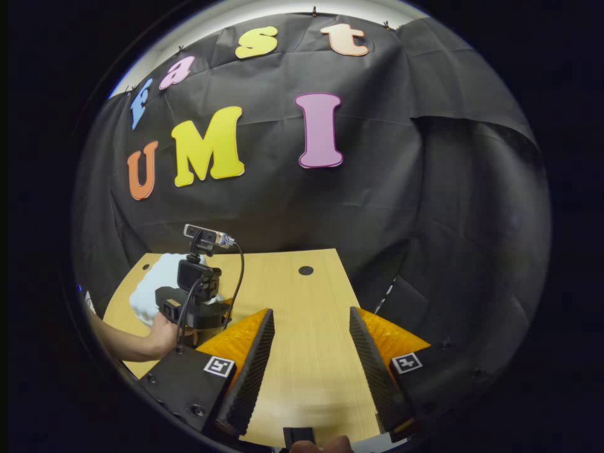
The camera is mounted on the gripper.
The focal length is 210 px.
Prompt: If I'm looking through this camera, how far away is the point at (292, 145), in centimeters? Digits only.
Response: 70.5

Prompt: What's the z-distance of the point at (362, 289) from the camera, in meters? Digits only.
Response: 1.012

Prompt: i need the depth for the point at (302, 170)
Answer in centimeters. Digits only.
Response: 74.8

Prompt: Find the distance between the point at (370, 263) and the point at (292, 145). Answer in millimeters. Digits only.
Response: 687

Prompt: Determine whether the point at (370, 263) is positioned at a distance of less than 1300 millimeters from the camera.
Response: yes

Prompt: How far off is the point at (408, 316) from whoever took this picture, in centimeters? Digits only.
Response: 85.4

